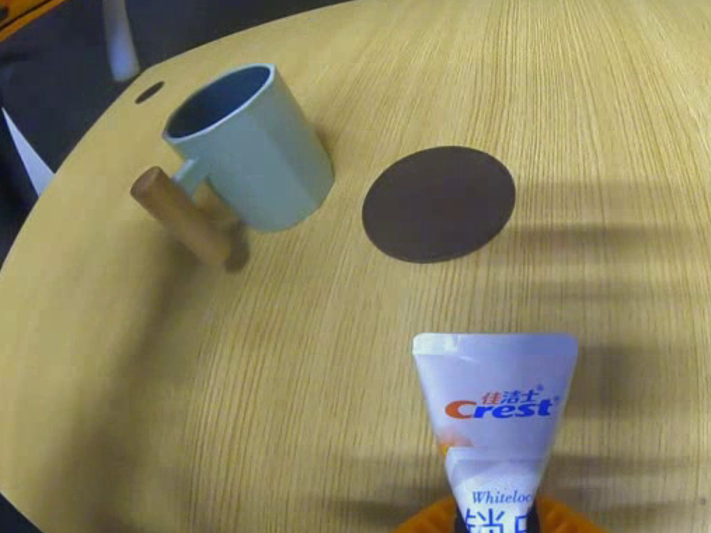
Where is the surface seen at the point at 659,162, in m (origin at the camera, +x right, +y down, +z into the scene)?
(0.159, -0.073, 0.208)

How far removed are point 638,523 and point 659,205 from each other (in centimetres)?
17.1

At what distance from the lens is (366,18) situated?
1.472ft

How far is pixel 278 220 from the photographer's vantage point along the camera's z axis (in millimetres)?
272

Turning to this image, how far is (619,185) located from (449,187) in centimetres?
9.0

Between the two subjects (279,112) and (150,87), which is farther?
(150,87)

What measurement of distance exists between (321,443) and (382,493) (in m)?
0.037

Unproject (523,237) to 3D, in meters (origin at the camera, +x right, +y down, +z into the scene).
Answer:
(0.079, -0.017, 0.211)

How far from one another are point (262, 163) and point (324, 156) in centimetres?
5.0

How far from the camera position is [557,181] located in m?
0.224

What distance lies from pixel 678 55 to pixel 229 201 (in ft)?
1.117

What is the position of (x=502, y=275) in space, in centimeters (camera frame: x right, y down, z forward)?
(6.7, 0.4, 20.3)

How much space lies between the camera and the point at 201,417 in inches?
8.89

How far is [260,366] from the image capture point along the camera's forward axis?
0.226 metres

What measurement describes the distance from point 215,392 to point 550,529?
184mm

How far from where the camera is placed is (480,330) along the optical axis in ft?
0.628

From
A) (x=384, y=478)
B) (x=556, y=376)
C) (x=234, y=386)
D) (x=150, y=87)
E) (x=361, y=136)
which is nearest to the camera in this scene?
(x=556, y=376)

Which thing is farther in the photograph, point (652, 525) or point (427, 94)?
point (427, 94)

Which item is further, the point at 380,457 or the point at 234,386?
the point at 234,386

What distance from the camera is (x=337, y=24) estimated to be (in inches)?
18.39

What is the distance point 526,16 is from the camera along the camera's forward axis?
35.2 centimetres

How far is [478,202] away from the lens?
0.232m

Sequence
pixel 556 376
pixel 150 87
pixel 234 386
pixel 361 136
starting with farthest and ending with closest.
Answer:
1. pixel 150 87
2. pixel 361 136
3. pixel 234 386
4. pixel 556 376
